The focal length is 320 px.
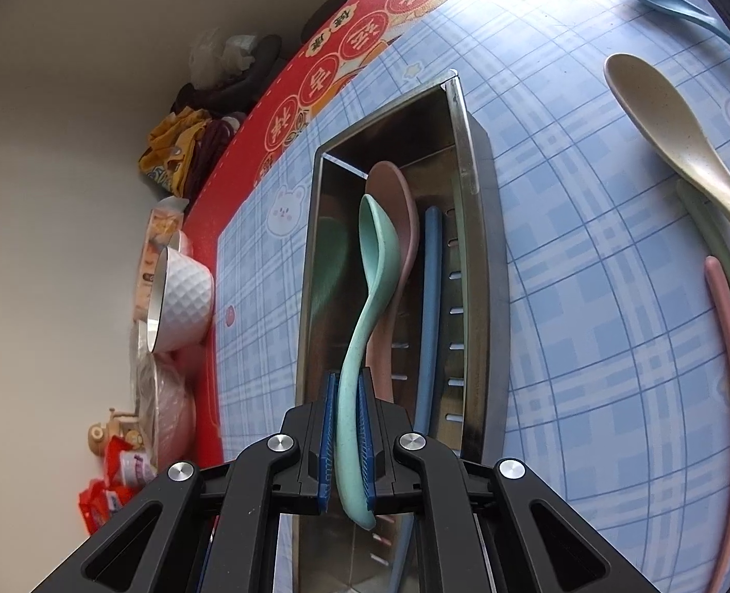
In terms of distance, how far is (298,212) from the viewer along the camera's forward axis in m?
0.26

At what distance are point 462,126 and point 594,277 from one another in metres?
0.07

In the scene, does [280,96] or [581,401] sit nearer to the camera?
[581,401]

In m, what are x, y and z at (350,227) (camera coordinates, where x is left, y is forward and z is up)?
(0.008, 0.177, 0.039)

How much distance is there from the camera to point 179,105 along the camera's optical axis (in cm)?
74.9

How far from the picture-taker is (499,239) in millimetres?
118

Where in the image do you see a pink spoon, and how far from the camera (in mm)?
(399, 196), 144 mm

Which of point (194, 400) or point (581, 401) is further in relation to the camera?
point (194, 400)

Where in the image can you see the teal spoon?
(365, 319)

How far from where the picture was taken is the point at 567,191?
0.352ft

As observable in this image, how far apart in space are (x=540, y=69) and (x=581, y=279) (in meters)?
0.11

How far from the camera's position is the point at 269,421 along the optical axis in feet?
0.78

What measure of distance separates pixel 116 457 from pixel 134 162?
0.86 meters

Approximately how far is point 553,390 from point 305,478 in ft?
0.30

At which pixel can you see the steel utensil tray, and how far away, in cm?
(475,232), 9.6 cm

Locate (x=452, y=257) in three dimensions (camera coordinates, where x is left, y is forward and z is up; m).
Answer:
(-0.041, 0.143, 0.018)

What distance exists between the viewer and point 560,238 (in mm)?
109

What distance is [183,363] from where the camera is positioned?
41.9cm

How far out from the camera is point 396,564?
0.415 feet

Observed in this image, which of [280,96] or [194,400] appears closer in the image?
[280,96]
